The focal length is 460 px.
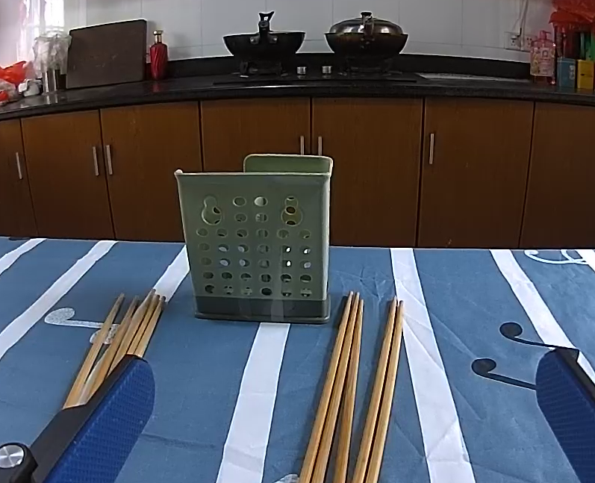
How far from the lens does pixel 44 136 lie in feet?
5.065

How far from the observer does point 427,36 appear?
1.871m

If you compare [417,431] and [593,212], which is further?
[593,212]

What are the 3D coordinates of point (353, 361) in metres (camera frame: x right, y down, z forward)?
(0.044, 0.097, 0.362)

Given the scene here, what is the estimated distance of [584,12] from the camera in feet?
5.140

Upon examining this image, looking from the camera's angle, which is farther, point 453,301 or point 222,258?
point 453,301

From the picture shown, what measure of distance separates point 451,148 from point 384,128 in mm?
249

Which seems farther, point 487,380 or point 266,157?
point 266,157

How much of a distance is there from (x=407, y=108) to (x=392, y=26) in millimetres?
372

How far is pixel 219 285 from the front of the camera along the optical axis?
42.3 centimetres

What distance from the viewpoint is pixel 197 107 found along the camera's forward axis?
4.894ft

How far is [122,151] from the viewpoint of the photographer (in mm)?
1556

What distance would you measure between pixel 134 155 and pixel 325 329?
1353 millimetres

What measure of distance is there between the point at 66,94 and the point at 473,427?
2.014m

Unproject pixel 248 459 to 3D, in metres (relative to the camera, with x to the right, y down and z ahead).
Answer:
(-0.034, 0.141, 0.275)

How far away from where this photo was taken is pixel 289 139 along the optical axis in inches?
59.97

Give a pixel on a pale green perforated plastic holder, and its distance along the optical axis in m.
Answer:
(258, 247), 0.402 m

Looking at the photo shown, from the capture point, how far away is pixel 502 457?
0.256 metres
